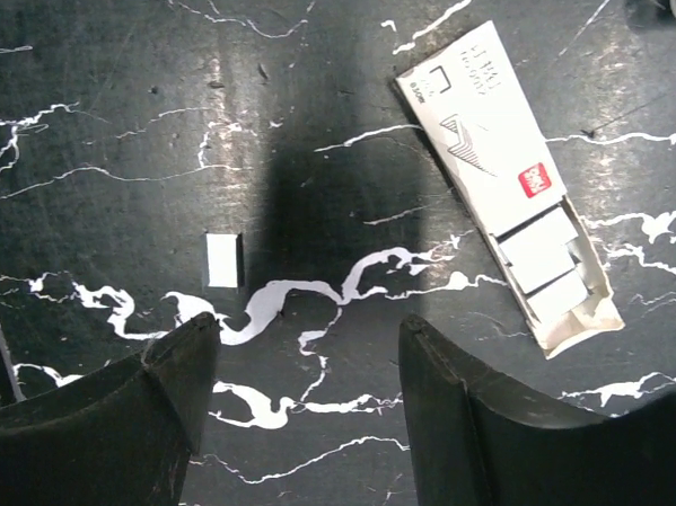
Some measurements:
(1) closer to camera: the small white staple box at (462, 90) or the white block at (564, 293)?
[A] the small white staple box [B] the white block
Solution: A
